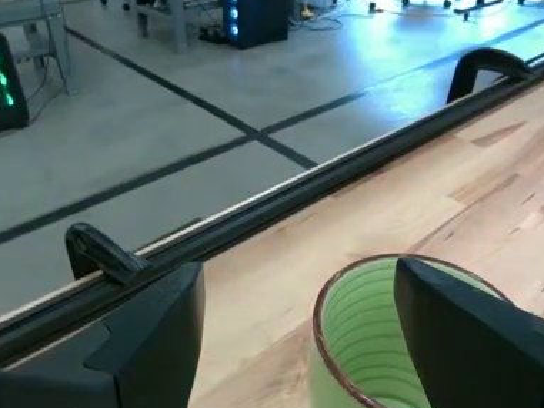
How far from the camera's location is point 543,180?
47.5cm

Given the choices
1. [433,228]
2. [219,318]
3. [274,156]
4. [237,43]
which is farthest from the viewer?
[237,43]

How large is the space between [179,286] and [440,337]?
0.050 m

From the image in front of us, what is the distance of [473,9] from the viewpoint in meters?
4.270

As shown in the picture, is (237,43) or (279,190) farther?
(237,43)

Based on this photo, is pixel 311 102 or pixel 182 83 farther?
pixel 182 83

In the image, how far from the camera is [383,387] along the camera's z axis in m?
0.265

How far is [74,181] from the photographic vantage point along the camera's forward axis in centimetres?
200.4

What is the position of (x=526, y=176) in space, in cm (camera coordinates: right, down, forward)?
(26.1, -2.9, 48.3)

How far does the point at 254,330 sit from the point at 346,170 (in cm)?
21.0

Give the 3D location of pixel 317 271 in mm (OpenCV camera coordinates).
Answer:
(35, 53, 364)

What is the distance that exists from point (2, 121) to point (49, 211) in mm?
888

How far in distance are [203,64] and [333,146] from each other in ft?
4.593

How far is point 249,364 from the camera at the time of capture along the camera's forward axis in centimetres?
29.5

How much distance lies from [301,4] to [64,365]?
4.282m

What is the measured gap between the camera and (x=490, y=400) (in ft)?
0.236

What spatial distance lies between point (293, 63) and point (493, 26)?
1946 millimetres

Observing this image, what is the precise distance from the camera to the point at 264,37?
3514mm

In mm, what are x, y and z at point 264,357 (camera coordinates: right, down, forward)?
(-5, 100, 301)

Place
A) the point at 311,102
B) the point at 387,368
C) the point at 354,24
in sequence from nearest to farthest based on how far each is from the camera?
the point at 387,368
the point at 311,102
the point at 354,24

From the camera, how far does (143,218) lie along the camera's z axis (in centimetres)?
178.8

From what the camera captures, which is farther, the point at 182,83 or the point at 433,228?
the point at 182,83

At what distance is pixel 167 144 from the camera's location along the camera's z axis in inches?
89.63
